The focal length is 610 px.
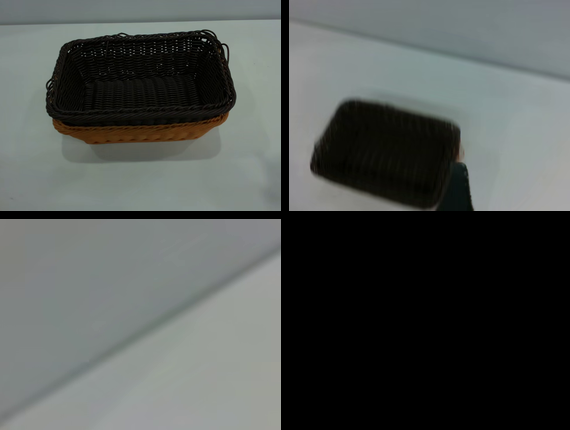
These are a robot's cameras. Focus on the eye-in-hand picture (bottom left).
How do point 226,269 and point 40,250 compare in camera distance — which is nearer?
point 40,250

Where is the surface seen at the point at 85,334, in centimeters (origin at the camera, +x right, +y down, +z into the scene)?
(-7.8, 1.4, 87.6)

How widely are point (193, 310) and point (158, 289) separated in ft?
0.193

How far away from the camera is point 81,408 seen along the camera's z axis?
2.844 ft

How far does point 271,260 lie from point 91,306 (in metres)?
0.261

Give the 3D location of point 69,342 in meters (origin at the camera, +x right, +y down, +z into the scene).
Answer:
(-0.101, 0.026, 0.875)

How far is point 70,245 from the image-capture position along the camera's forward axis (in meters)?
0.749

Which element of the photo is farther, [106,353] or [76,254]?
[106,353]

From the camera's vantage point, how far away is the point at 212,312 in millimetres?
862

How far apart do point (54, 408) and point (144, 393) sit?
0.141m

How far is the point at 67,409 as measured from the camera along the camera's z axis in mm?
877

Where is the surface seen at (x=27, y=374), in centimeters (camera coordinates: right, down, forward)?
(-16.3, 7.3, 89.1)

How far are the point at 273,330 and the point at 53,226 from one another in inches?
12.43

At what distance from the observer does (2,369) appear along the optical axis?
863 mm

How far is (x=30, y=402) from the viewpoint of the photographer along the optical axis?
917mm

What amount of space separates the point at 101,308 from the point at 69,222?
16.2 cm

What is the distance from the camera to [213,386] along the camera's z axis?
2.637 feet

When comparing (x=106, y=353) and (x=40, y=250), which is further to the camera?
(x=106, y=353)

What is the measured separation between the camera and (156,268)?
0.839 m

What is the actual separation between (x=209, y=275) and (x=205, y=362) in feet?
0.455

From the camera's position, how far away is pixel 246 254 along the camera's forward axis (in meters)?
0.887
